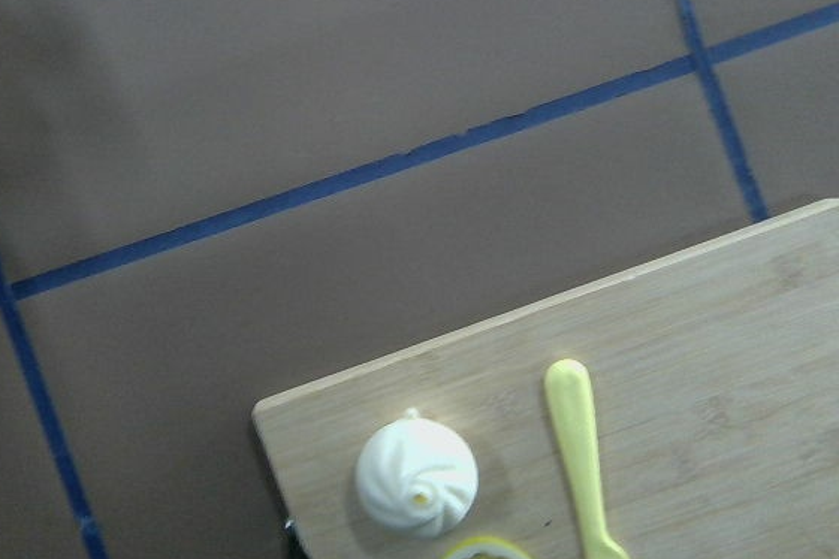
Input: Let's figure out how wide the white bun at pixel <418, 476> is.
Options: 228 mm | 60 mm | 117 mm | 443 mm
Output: 60 mm
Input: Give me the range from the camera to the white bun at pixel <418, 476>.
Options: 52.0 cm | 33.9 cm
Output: 33.9 cm
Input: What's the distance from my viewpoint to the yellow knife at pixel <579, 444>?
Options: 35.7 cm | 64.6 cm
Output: 35.7 cm
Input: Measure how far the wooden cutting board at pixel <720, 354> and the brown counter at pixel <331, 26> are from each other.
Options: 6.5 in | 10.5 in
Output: 10.5 in
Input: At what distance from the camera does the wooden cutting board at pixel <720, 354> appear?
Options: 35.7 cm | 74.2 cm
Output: 35.7 cm
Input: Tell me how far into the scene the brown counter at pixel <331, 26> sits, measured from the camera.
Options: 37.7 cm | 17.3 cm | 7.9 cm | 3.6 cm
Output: 37.7 cm
